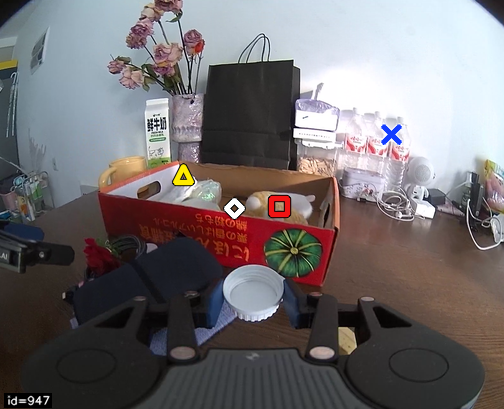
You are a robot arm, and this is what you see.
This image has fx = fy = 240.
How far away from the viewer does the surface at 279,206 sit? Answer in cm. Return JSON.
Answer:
{"result_cm": 30.9}
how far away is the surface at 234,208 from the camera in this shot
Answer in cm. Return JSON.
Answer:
{"result_cm": 44.3}
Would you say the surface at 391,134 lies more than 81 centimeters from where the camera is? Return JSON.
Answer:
{"result": false}
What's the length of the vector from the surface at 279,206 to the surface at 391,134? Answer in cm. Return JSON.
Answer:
{"result_cm": 46.7}
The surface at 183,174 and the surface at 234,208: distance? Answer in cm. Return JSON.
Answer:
{"result_cm": 15.6}
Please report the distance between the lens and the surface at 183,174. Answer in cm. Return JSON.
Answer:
{"result_cm": 51.0}
